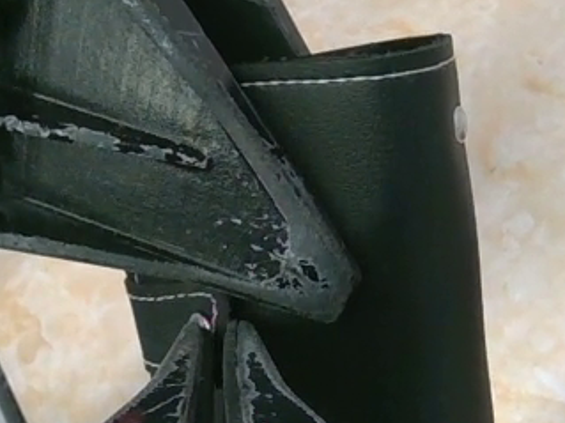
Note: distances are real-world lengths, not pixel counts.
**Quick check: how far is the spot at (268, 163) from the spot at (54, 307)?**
roughly 464 millimetres

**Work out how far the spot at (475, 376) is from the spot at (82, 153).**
roughly 89 millimetres

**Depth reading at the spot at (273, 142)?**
roughly 132 millimetres

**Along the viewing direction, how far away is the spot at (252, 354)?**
roughly 121 millimetres

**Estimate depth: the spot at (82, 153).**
roughly 139 millimetres

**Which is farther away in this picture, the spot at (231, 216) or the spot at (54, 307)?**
the spot at (54, 307)

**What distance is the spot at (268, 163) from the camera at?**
roughly 130 millimetres

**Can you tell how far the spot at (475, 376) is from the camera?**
roughly 157 millimetres

